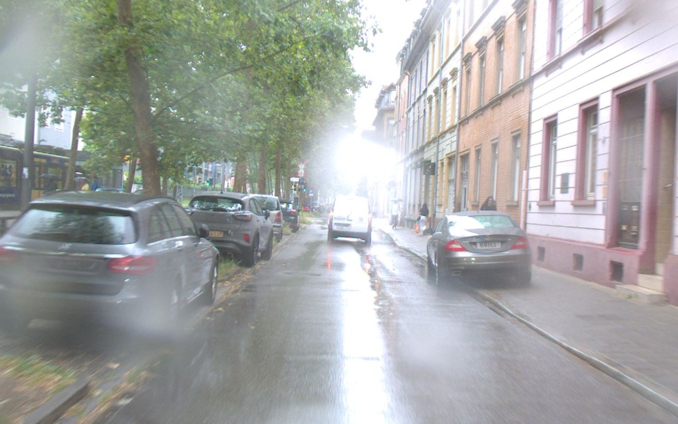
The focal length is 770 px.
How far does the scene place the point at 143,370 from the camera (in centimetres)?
684

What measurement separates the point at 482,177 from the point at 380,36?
12.8 m

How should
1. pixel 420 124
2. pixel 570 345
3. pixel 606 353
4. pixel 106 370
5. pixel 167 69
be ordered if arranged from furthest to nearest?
pixel 420 124
pixel 167 69
pixel 570 345
pixel 606 353
pixel 106 370

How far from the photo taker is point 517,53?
22.6 meters

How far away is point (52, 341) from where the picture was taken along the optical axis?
283 inches

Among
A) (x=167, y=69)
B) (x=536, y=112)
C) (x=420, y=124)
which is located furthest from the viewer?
(x=420, y=124)

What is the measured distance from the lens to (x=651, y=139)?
12.7 m

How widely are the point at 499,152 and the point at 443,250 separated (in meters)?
10.6

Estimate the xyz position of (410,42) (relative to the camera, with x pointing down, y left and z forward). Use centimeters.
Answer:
(-1213, -540, 5781)

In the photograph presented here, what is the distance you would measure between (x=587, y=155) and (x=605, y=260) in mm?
2780

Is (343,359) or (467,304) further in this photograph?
(467,304)

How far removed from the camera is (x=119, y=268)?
23.9 ft

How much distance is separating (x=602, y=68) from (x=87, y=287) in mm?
11359

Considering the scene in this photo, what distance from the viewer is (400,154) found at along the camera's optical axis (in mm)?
62974

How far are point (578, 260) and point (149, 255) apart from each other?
35.8 feet

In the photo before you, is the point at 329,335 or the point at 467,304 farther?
the point at 467,304

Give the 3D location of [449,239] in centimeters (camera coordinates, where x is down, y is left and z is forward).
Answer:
(48, -207, 1440)

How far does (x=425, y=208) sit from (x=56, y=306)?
32.8m

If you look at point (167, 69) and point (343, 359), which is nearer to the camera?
point (343, 359)

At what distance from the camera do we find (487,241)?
47.0ft

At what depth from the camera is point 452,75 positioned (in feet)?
114

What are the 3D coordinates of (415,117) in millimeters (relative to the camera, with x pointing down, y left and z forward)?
(-5968, -5052, 50950)

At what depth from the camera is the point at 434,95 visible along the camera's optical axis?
40413 mm
